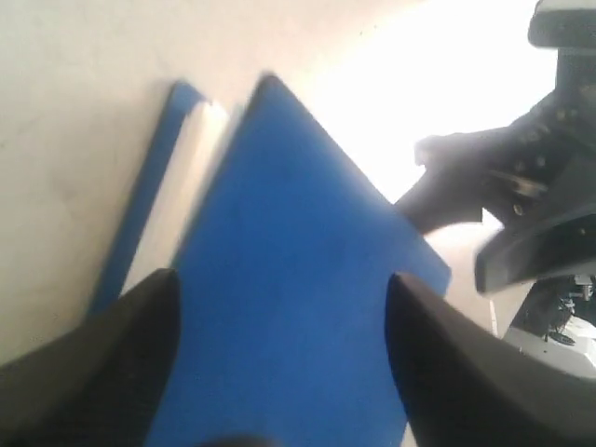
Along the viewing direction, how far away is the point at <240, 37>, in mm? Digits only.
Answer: 213
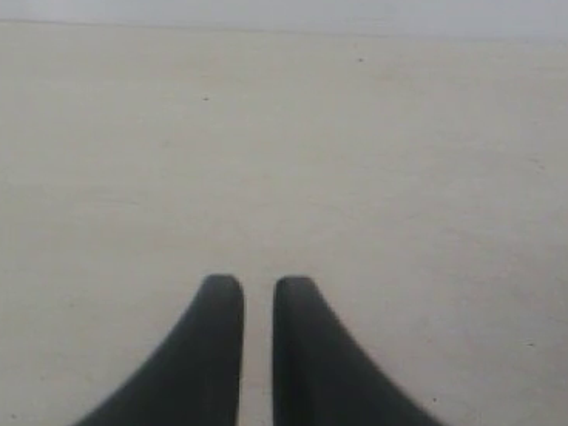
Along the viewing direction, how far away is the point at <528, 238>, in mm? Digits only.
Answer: 432
